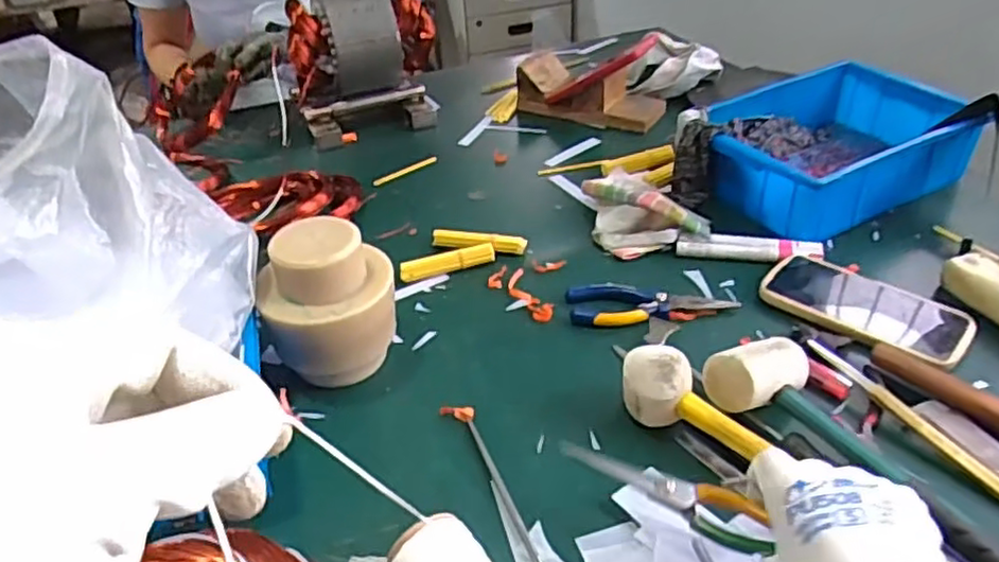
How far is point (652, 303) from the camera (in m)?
0.667
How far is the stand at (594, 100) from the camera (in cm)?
103.2
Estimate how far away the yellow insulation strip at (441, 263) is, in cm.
74.3
